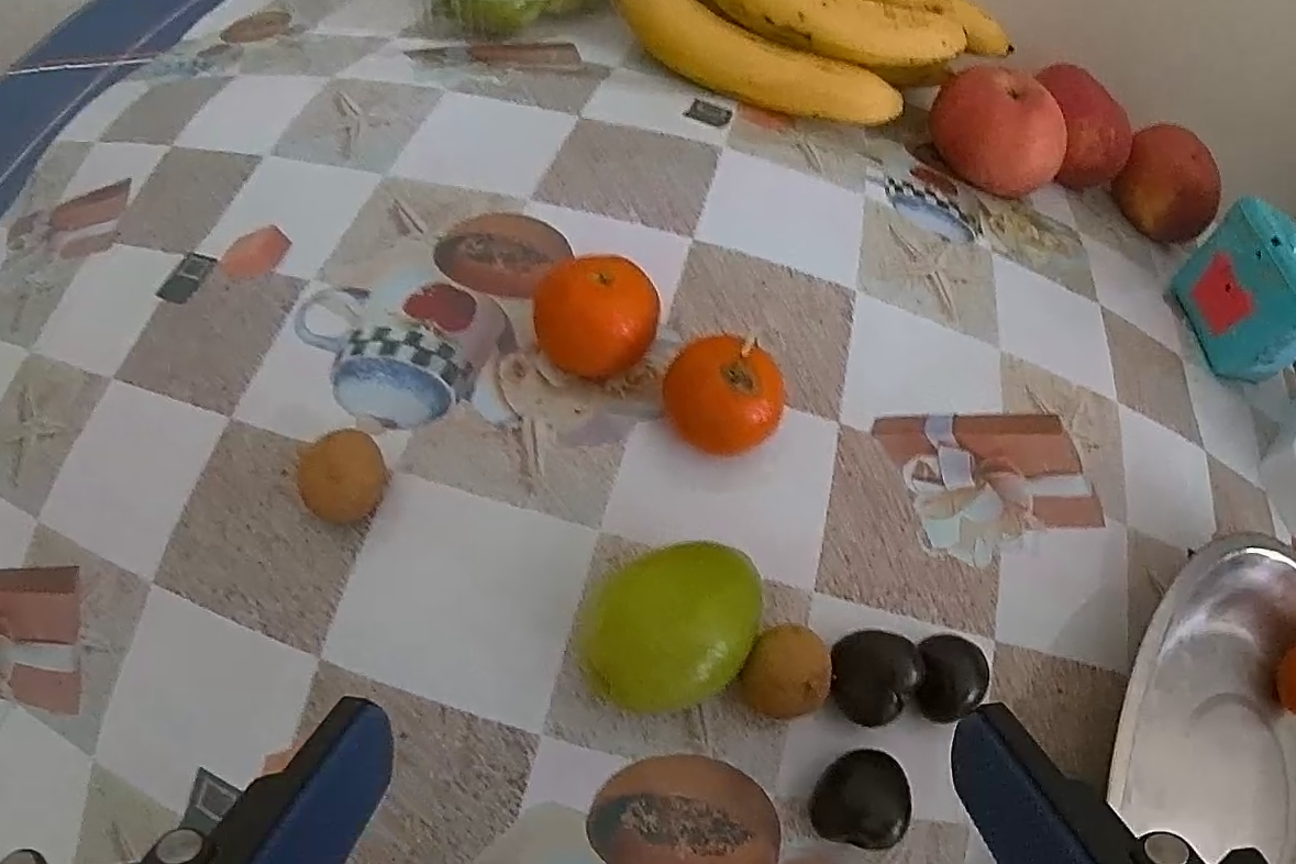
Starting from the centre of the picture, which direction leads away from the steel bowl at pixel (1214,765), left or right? left
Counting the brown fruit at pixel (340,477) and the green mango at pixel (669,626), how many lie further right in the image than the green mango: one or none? none
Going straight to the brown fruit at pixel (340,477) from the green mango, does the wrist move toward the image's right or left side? left
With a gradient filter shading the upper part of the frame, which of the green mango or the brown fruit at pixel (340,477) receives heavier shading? the brown fruit
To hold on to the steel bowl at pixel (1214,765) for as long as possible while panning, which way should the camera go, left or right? right
